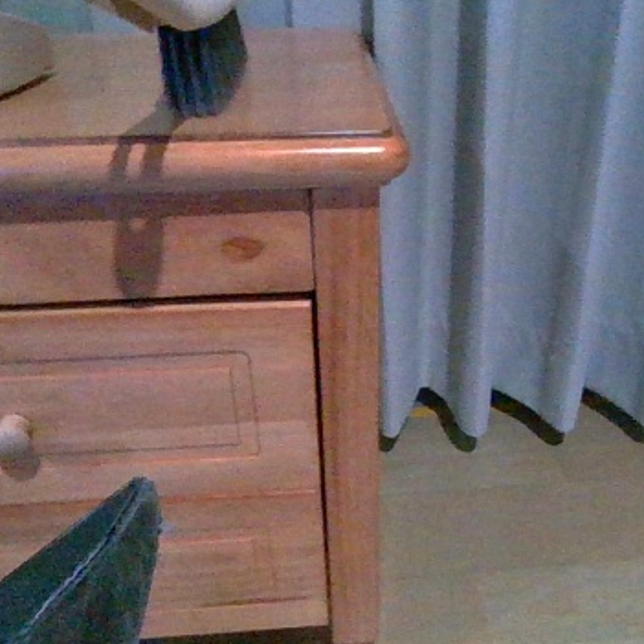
The fingertips would draw level with the handle @ (10, 435) after a forward move of 10.4 inches.
Compared with the fingertips, the handle @ (10, 435) sits off to the side by 9.1 inches to the left.
